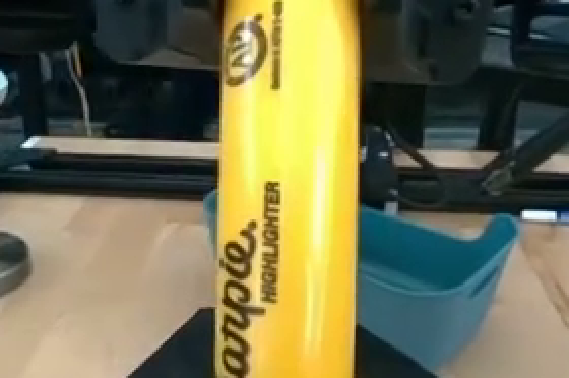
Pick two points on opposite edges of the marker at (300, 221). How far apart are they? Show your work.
Physical size ≈ 1.7 cm
Edges: (218, 219), (356, 223)
Size in the image = √((356 - 218)² + (223 - 219)²) = 138 px
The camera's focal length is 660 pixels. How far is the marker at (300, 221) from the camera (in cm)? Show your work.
Depth = focal length · physical size / size in the image = 660 · 1.7 / 138 = 8.1 cm
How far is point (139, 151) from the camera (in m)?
0.817
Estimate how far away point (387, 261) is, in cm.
54.3
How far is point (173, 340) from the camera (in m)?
0.091
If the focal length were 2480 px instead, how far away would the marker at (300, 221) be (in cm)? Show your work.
Depth = focal length · physical size / size in the image = 2480 · 1.7 / 138 = 30.6 cm
